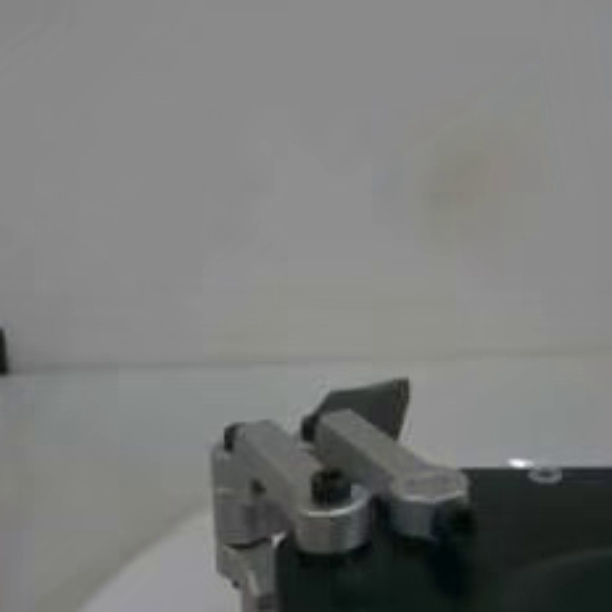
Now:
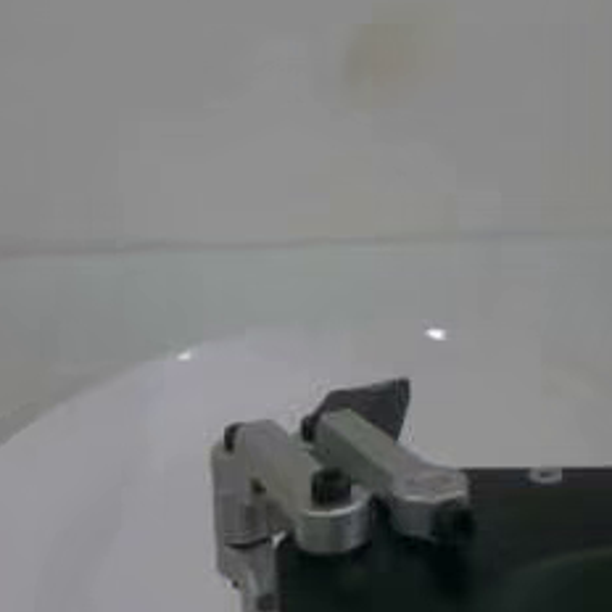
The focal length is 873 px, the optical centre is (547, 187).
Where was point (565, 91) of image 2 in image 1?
out of view
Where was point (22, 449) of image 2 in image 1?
[139, 580]
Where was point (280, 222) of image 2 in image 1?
[364, 342]
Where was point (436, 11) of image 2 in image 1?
[513, 147]
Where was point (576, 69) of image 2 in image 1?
out of view
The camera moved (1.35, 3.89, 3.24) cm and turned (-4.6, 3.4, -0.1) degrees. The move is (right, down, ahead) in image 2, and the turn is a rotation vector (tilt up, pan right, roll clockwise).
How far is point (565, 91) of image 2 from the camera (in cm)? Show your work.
In image 1: out of view, so can't triangulate
Depth ≈ 62.3 cm
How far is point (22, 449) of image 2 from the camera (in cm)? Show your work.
In image 1: (139, 580)
Lens distortion: too large to triangulate
Depth ≈ 39.8 cm
